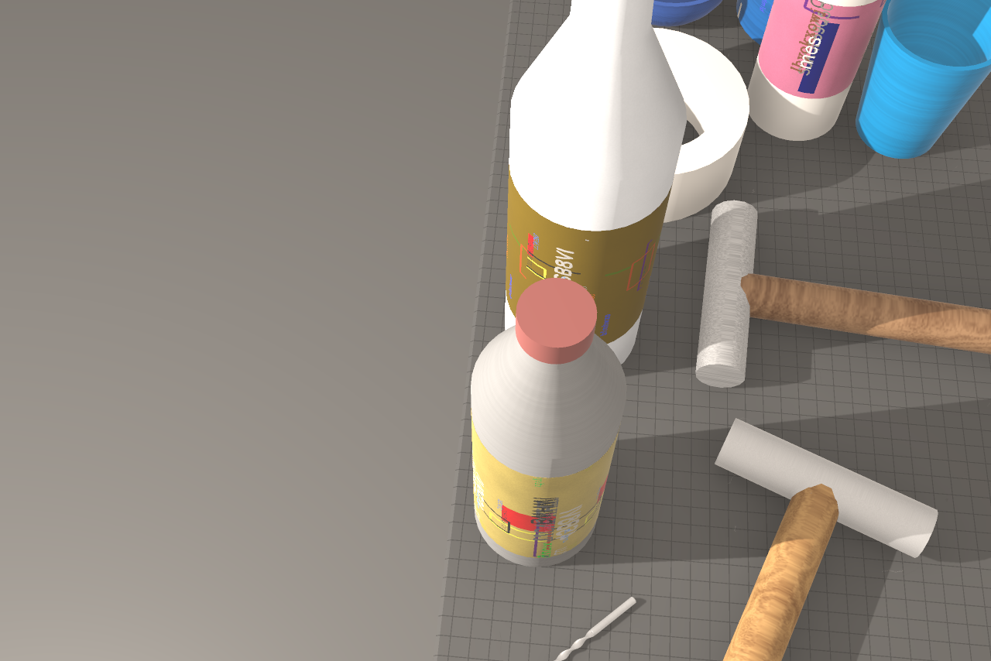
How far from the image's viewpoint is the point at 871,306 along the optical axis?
62.7 centimetres

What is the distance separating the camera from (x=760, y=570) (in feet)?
1.897

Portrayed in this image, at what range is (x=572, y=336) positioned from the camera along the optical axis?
412mm

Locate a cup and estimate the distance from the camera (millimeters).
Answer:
(916, 85), 644 millimeters

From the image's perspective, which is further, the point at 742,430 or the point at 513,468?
the point at 742,430

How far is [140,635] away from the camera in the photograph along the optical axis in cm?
133.6

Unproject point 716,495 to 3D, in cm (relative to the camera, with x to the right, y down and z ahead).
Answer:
(11.7, 8.8, 59.8)

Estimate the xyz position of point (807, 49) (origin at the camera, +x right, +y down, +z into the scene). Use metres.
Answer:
(0.179, -0.161, 0.649)

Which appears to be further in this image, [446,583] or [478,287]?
[478,287]

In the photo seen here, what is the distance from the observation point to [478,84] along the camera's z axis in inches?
69.19

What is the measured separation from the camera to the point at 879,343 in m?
0.644

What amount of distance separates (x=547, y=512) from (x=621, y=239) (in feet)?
0.417

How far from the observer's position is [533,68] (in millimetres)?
473

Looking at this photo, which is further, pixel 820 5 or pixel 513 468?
pixel 820 5

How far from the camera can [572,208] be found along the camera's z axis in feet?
1.600

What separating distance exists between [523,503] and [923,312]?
27.0cm

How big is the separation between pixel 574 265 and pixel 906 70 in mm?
255

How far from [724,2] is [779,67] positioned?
12.3 centimetres
